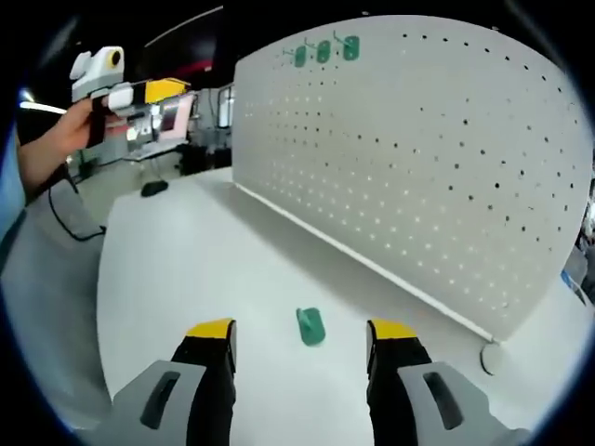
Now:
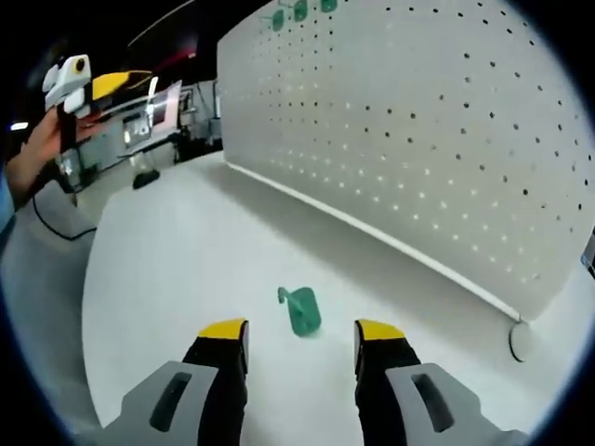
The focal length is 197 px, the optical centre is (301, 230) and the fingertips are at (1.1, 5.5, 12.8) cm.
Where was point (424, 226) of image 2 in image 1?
[416, 246]
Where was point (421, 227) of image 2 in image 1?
[414, 249]
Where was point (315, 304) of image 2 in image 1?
[321, 321]
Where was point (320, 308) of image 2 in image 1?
[324, 325]
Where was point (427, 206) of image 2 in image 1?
[420, 230]
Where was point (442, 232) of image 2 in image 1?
[433, 251]
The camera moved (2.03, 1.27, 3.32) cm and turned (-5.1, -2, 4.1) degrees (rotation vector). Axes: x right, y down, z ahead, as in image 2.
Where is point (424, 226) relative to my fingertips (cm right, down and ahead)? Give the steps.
Same point in image 1: (416, 246)
Lens distortion: too large to triangulate
Depth by eye: about 18.3 cm
Right of the camera: about 13.3 cm
Down from the camera: about -0.4 cm
Offset = (right, down, depth) - fingertips = (13.3, -0.4, 18.3) - (1.1, 5.5, 12.8) = (12.2, -5.9, 5.5) cm
Between the fingers? no
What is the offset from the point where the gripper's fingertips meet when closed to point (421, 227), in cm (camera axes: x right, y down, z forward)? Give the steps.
Same point in image 1: (414, 249)
Lens distortion: too large to triangulate
Depth by eye: about 18.6 cm
Right of the camera: about 13.1 cm
Down from the camera: about -0.3 cm
Offset = (right, down, depth) - fingertips = (13.1, -0.3, 18.6) - (1.1, 5.5, 12.8) = (12.0, -5.8, 5.8) cm
Between the fingers? no
